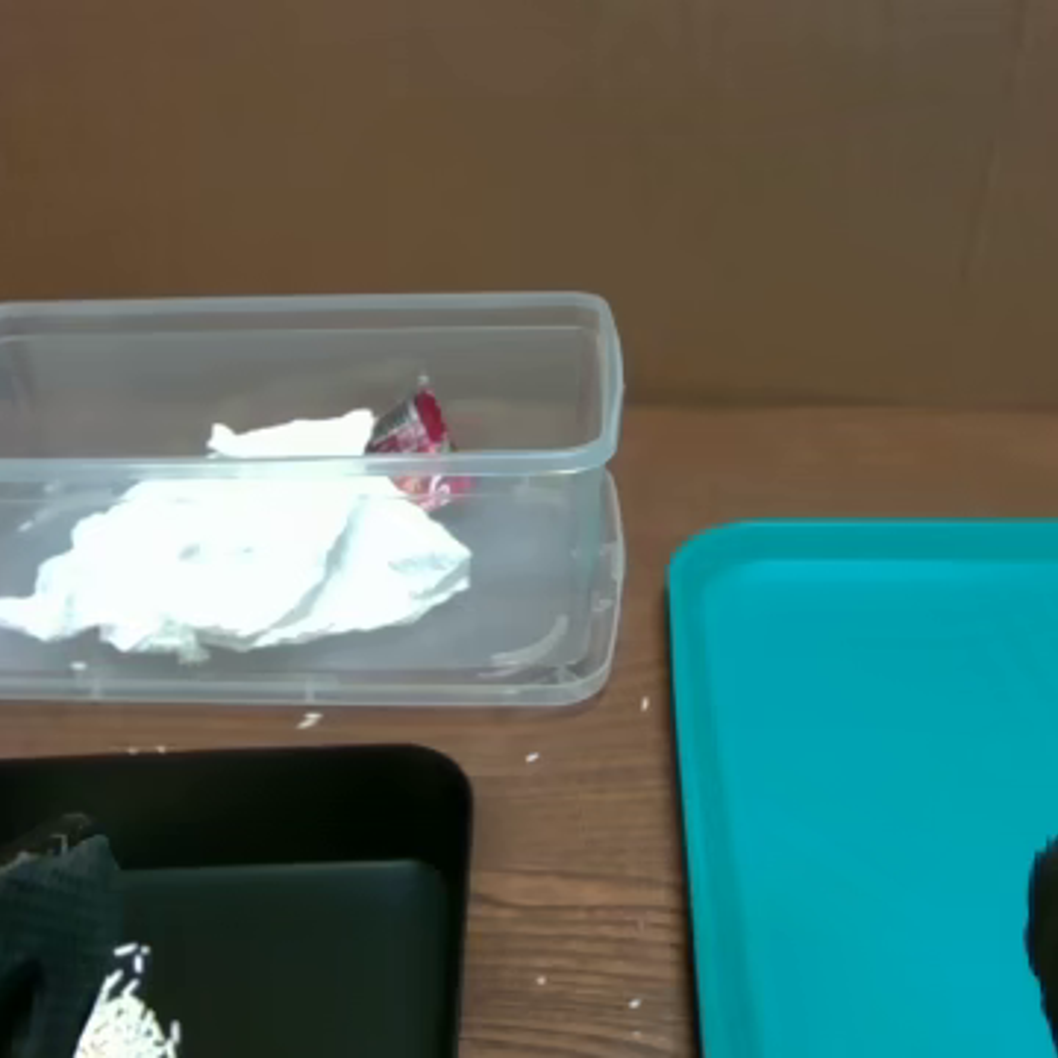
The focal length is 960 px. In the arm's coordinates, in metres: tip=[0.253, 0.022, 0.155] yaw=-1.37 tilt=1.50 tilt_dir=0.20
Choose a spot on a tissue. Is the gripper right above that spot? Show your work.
Tissue: pixel (233, 562)
Going straight down, the gripper lands: below the picture
Gap right in the picture ≈ -0.143 m
Gap up in the picture ≈ 0.269 m
Picture right, in the arm's axes = (cos(yaw), sin(yaw)) = (cos(-1.37), sin(-1.37)) = (0.199, -0.980)
Picture up, in the arm's axes = (-sin(yaw), cos(yaw)) = (0.980, 0.199)
Move = gap right · picture right + gap up · picture up = -0.143 · (0.199, -0.980) + 0.269 · (0.980, 0.199) = (0.235, 0.194) m
Goal = tip + move = (0.253, 0.022) + (0.235, 0.194) = (0.488, 0.216) m
Length of the move = √(0.235² + 0.194²) = 0.305 m
Lined up (within 0.02 m)? 0.305 ≥ 0.02, so no
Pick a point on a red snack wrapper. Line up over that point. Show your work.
Red snack wrapper: pixel (409, 430)
Going straight down, the gripper lands: below the picture
Gap right in the picture ≈ -0.085 m
Gap up in the picture ≈ 0.374 m
Picture right, in the arm's axes = (cos(yaw), sin(yaw)) = (cos(-1.37), sin(-1.37)) = (0.199, -0.980)
Picture up, in the arm's axes = (-sin(yaw), cos(yaw)) = (0.980, 0.199)
Move = gap right · picture right + gap up · picture up = -0.085 · (0.199, -0.980) + 0.374 · (0.980, 0.199) = (0.350, 0.158) m
Goal = tip + move = (0.253, 0.022) + (0.350, 0.158) = (0.603, 0.180) m
Length of the move = √(0.350² + 0.158²) = 0.384 m
Lined up before moving (within 0.02 m)? 0.384 ≥ 0.02, so no
